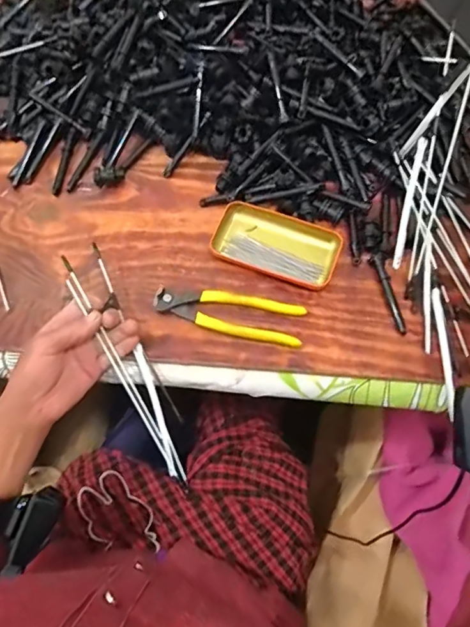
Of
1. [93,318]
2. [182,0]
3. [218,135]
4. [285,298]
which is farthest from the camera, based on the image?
[182,0]

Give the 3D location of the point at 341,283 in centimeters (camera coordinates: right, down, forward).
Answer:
(12.5, -3.5, 53.1)

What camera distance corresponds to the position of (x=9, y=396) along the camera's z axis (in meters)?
0.433

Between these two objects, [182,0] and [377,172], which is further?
[182,0]

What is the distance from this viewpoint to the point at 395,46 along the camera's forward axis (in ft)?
1.949

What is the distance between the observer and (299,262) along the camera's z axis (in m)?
0.545

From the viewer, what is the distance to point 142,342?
1.680 feet

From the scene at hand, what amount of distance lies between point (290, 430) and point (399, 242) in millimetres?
659

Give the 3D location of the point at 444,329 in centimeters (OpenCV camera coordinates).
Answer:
(22.8, 1.8, 49.3)

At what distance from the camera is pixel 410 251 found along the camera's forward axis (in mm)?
524

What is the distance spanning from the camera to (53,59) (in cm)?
61.7

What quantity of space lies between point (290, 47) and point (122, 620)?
2.211 feet

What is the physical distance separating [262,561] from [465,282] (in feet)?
1.389

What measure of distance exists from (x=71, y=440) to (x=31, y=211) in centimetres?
62.4

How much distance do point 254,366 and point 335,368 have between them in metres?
0.088

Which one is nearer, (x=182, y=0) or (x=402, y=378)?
(x=402, y=378)

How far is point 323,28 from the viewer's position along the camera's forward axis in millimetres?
635

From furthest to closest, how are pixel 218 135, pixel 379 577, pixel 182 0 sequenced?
pixel 379 577 → pixel 182 0 → pixel 218 135

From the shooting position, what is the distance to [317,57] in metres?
0.615

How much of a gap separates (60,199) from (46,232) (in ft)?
0.168

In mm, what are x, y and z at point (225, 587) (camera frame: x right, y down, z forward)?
(-11, 304, 506)

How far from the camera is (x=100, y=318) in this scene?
0.471 meters

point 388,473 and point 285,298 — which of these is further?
point 388,473
